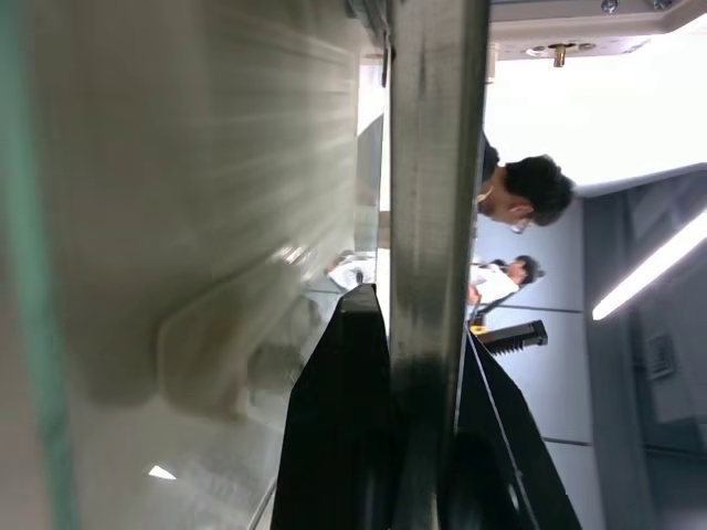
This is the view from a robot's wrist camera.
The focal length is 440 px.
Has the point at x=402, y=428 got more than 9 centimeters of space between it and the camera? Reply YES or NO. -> NO
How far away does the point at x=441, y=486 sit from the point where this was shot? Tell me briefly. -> It's about 6.5 centimeters away.
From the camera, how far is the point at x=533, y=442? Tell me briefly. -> 6.1 centimeters, roughly.
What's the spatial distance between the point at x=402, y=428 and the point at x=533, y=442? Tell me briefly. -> Estimated: 1.8 centimeters.
